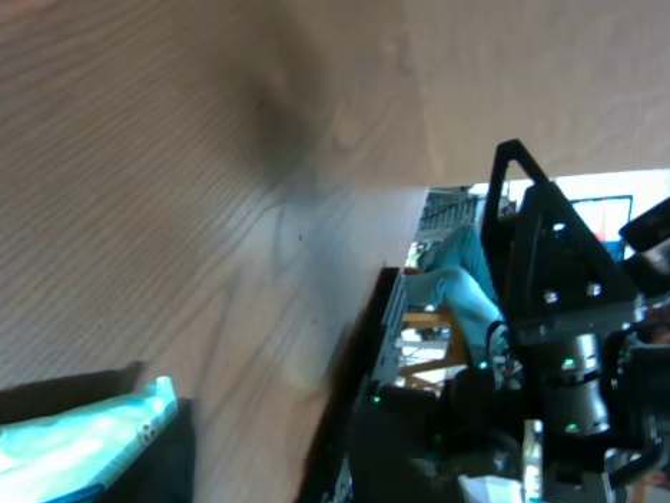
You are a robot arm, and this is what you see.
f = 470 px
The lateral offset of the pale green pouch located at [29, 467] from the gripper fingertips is 8.2 cm left.
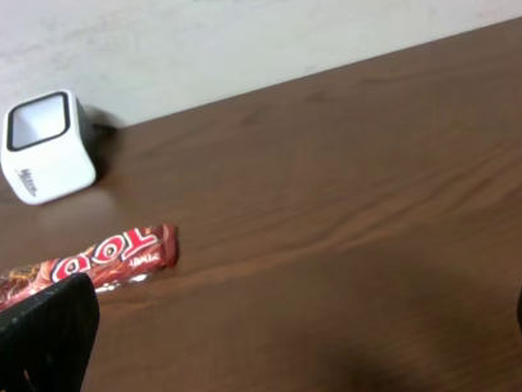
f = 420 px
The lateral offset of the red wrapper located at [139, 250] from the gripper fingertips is 13.4 cm left.
